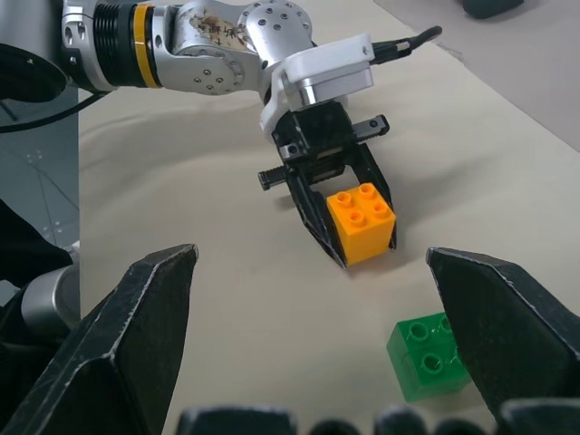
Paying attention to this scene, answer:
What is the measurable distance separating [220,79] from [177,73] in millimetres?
30

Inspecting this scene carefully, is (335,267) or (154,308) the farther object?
(335,267)

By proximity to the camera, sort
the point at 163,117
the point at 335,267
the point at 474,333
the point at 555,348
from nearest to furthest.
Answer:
1. the point at 555,348
2. the point at 474,333
3. the point at 335,267
4. the point at 163,117

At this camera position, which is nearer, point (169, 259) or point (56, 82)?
point (169, 259)

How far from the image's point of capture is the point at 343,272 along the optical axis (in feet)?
0.730

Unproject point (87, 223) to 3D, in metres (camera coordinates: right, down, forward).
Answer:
(-0.150, 0.004, 0.269)

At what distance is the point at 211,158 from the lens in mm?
301

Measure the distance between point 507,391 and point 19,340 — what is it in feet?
1.365

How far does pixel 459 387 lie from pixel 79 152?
33.7 cm

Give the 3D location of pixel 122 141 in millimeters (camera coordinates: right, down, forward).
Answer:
(-149, -69, 324)

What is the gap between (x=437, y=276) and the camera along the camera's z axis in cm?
10.0

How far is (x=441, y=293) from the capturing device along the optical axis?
98 mm

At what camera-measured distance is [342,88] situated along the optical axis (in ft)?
0.614

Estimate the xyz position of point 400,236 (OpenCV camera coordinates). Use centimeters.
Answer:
(7.3, 1.2, 23.5)

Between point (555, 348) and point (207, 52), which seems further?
point (207, 52)

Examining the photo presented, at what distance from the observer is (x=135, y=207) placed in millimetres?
275

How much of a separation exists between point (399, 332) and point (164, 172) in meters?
0.218

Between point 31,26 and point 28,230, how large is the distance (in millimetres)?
864

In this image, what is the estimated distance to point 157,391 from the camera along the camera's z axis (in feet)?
0.226

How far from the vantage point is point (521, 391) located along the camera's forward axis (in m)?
0.068

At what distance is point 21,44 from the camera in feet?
0.735

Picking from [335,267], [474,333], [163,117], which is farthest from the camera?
[163,117]

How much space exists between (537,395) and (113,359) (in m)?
0.073
